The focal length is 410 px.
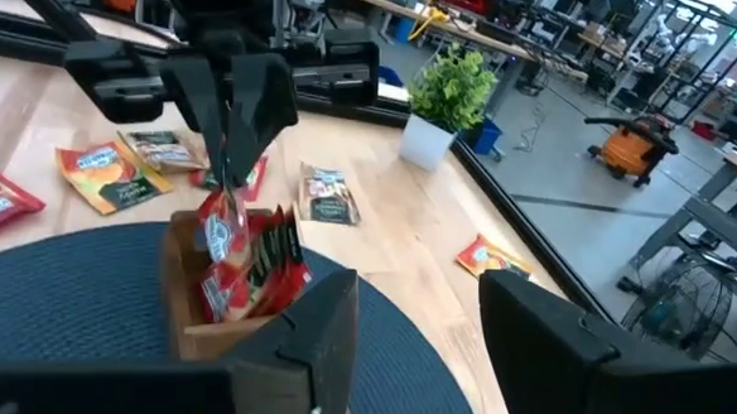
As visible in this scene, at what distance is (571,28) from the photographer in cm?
413.7

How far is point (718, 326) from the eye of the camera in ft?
6.427

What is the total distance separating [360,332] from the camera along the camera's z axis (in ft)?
1.067

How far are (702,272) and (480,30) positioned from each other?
191.7cm

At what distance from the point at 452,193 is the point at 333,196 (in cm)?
19.6

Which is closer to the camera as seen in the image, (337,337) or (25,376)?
(25,376)

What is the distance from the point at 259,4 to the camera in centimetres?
24.5

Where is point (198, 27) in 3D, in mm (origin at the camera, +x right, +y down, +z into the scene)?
(-102, -108, 246)

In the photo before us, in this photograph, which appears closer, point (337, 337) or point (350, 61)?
point (337, 337)

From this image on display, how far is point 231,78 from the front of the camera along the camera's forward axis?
0.251 meters

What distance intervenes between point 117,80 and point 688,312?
255.6 cm

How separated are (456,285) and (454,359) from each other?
89 millimetres

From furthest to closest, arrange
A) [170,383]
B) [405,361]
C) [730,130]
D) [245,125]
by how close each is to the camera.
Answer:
[730,130] → [405,361] → [245,125] → [170,383]

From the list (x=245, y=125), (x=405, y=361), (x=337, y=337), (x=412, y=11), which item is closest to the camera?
(x=337, y=337)

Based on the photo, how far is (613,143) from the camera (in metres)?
3.482

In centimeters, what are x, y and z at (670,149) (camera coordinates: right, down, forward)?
(246.9, -46.8, 322.3)

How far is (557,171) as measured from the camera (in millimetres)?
3179

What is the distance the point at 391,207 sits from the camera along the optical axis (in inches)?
18.96

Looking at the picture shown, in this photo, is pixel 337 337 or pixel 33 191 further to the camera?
pixel 33 191

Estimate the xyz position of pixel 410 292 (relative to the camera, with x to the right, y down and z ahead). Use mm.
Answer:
(40, 80, 383)

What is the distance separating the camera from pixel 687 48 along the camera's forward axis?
12.922 feet

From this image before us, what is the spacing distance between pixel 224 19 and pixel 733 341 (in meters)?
2.681

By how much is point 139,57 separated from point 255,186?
188 mm
